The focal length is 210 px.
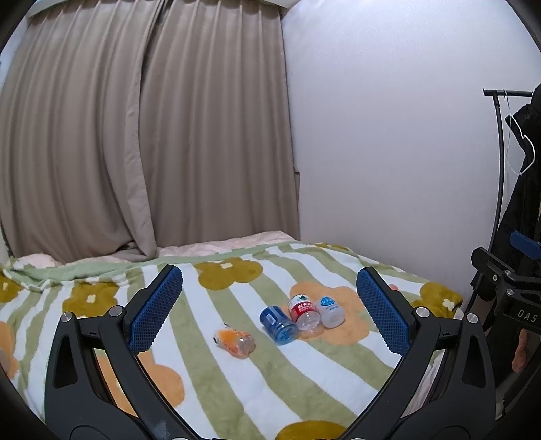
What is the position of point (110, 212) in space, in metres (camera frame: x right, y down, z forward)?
(-0.760, -0.001, 0.765)

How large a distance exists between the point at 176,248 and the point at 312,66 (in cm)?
128.1

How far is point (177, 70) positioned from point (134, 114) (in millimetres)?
382

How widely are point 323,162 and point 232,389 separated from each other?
1053 millimetres

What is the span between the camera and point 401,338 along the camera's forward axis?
0.061 m

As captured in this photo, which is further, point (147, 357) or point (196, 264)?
point (196, 264)

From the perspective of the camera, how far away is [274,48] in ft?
3.565

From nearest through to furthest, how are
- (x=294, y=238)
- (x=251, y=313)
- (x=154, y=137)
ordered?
1. (x=251, y=313)
2. (x=154, y=137)
3. (x=294, y=238)

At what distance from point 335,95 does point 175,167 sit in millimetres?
897

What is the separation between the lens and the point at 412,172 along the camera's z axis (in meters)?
0.660

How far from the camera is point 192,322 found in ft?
1.567

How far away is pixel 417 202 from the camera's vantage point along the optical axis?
66.2 centimetres

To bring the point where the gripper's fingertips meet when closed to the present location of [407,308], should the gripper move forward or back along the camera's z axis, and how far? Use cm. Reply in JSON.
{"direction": "back", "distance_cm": 6.2}

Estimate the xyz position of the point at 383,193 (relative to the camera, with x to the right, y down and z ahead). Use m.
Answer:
(0.476, -0.079, 0.793)

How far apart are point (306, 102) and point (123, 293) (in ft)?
4.225

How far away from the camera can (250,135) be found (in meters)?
1.160

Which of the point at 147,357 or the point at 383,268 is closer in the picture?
the point at 147,357

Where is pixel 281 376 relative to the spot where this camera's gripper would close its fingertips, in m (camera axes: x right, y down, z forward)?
(0.019, 0.281, 0.177)

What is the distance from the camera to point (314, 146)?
1.100 metres

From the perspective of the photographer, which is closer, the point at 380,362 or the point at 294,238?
the point at 380,362

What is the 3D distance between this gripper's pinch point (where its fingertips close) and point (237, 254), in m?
0.777

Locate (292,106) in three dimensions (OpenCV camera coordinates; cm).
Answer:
(13.2, -66.8, 119.0)

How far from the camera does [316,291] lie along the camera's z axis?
60.3 cm

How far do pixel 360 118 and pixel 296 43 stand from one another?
75.5 centimetres

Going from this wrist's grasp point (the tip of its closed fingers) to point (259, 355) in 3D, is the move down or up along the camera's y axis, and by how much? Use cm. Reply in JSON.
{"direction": "down", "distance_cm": 27.2}

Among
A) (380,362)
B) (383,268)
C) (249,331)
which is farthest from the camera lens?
(383,268)

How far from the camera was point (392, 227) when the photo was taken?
0.775 meters
